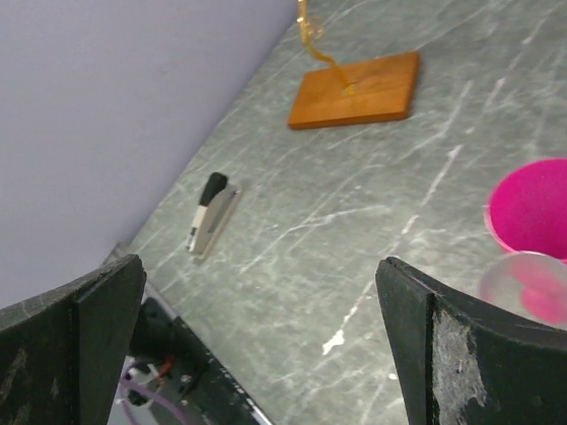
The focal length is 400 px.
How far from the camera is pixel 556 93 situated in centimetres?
49.6

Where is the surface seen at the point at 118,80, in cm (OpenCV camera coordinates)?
(-30.2, -24.0, 71.9)

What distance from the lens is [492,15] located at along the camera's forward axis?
606 mm

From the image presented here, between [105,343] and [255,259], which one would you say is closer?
[105,343]

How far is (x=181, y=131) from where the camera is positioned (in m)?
0.83

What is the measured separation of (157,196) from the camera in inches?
33.40

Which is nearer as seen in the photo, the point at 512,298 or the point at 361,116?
the point at 512,298

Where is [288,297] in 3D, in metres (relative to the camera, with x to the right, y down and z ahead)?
(0.007, 0.120, 0.561)

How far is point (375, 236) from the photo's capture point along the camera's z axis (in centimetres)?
53.3

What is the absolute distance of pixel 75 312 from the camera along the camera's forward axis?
0.308ft

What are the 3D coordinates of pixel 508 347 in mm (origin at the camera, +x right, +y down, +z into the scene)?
(40, 24, 71)

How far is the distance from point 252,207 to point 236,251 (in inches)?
3.18

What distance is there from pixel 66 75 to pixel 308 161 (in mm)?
434

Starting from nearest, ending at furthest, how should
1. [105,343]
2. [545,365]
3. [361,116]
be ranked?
[545,365] < [105,343] < [361,116]

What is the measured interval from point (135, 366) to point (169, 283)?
0.15 meters

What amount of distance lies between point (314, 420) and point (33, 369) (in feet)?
1.47

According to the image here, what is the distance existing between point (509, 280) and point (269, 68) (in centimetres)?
72.9

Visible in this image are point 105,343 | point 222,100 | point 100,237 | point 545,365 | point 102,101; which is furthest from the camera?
point 222,100

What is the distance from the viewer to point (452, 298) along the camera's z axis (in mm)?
102

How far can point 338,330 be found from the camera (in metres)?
0.50

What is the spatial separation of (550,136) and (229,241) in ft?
1.55

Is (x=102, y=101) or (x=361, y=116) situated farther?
(x=102, y=101)

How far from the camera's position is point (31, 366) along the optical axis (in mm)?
76
